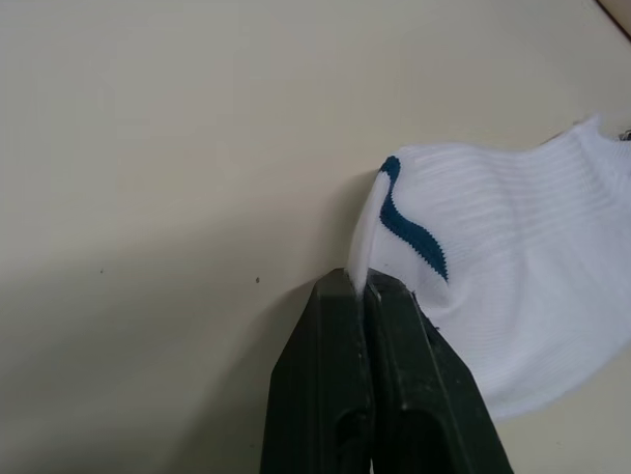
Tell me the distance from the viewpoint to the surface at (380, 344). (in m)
Around 0.066 m.
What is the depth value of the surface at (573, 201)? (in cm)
Around 15.0 cm.
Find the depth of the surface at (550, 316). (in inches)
Around 4.7 in.
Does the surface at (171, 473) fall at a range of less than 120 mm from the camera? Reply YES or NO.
YES.
